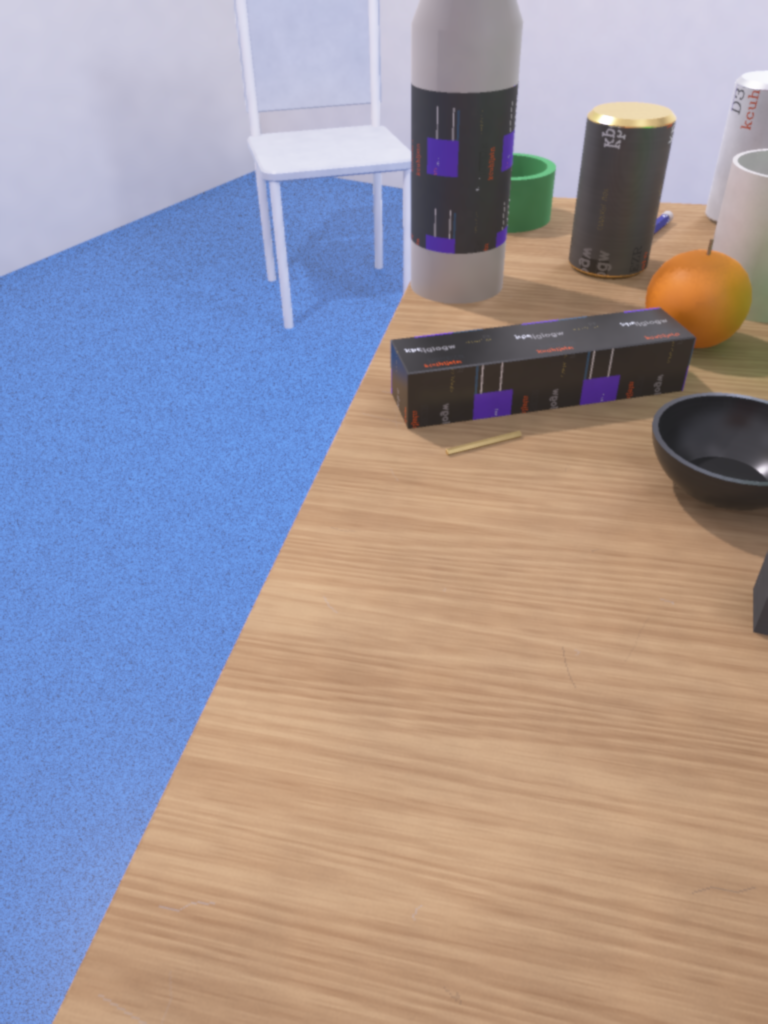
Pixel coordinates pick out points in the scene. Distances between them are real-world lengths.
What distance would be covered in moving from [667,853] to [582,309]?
440mm

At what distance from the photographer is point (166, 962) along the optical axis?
0.247 metres

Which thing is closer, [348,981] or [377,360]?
[348,981]

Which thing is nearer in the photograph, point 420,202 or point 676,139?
point 420,202

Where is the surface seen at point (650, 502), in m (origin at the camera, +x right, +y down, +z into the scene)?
(0.143, -0.005, 0.423)

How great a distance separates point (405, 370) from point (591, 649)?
20.2 cm

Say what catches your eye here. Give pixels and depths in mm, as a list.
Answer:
- bowl (715, 447): 449 mm
- can (620, 188): 606 mm

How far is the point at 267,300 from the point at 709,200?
1.995 meters

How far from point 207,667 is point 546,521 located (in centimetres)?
107.9

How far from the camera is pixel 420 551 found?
39.6 cm

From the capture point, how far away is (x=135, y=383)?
7.118 feet

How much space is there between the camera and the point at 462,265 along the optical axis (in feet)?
1.983

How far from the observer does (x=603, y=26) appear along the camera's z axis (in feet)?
9.001

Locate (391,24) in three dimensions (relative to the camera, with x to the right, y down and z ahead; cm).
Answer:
(3.0, -192.7, 311.6)

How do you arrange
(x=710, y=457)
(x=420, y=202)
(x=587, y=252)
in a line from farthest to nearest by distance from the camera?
1. (x=587, y=252)
2. (x=420, y=202)
3. (x=710, y=457)

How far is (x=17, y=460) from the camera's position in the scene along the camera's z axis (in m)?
1.889

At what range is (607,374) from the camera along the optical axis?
0.490 meters

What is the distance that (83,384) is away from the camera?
217.1 cm
